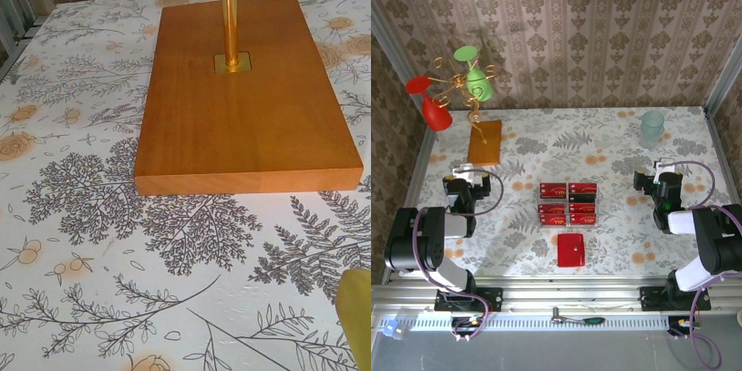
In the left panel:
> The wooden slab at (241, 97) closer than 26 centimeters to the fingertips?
Yes
